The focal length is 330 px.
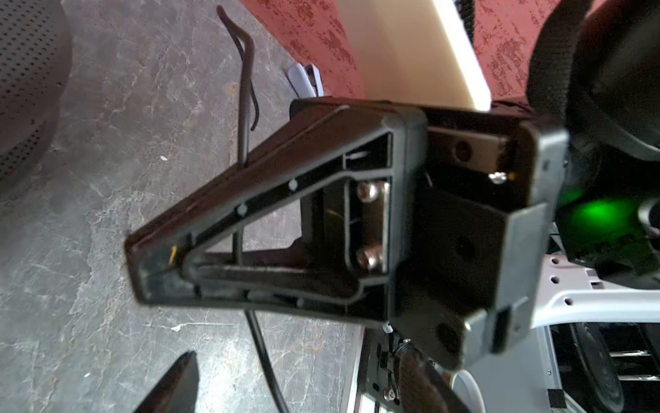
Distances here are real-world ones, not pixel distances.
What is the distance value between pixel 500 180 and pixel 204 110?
12.65 inches

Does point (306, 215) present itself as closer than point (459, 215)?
No

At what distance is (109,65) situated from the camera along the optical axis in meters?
0.279

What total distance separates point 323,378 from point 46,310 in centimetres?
24.6

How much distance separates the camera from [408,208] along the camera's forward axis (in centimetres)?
10.4

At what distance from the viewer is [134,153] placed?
0.272m

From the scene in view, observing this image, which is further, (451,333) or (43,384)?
(43,384)

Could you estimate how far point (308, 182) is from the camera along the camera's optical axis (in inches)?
3.60

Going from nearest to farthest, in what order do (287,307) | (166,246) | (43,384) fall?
1. (166,246)
2. (287,307)
3. (43,384)

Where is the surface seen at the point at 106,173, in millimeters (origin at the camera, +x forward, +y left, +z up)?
(252, 184, 25)

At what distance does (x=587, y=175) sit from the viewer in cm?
16.7

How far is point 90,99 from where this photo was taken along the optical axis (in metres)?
0.258

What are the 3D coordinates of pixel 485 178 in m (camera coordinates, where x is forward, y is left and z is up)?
(0.094, -0.042, 0.008)

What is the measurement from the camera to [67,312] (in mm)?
211

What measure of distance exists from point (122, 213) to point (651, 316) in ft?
1.461

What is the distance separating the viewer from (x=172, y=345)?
25.1 centimetres

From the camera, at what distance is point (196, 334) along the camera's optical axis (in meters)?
0.267

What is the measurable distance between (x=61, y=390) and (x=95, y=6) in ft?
1.011

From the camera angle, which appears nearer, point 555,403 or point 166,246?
point 166,246

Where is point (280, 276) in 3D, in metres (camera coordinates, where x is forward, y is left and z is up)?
(0.104, 0.016, -0.020)

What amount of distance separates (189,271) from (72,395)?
19.6 centimetres

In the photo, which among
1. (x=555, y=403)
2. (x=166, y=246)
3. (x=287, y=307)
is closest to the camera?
(x=166, y=246)

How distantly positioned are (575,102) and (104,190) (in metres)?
0.299
